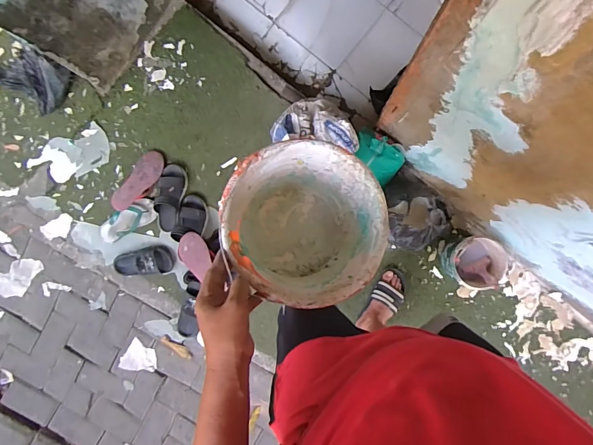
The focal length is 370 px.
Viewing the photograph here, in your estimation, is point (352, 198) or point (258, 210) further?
point (258, 210)

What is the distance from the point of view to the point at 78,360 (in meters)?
1.632

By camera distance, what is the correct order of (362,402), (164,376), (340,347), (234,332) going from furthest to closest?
(164,376) → (340,347) → (234,332) → (362,402)

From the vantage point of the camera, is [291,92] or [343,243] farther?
[291,92]

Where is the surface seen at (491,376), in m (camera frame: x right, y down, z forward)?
(0.176, 0.139, 0.333)

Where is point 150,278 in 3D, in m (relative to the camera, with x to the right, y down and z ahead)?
(-0.569, 0.220, 1.449)

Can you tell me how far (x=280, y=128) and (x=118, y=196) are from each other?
2.494ft

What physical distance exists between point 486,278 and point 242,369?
0.997m

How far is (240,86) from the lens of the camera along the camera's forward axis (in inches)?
54.61

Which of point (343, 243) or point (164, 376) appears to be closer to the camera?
point (343, 243)

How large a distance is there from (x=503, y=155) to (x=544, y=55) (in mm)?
321

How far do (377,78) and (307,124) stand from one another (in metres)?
0.550

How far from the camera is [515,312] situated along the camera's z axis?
51.99 inches

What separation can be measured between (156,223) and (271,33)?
0.873 meters

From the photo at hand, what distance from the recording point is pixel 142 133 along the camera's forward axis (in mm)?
1429

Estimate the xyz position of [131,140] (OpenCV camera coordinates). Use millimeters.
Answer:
(-630, -313, 1423)

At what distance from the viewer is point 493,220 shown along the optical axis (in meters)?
1.156

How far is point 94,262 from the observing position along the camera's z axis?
1550mm

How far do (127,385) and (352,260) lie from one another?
145.1 centimetres

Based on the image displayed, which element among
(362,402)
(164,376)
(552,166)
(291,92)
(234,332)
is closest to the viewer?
(362,402)

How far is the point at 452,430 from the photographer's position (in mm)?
299

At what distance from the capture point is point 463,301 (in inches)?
52.20

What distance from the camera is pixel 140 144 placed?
4.699ft
